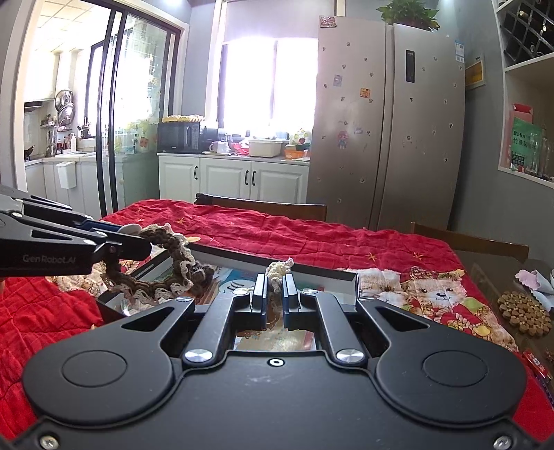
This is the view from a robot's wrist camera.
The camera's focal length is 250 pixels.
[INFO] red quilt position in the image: column 311, row 235
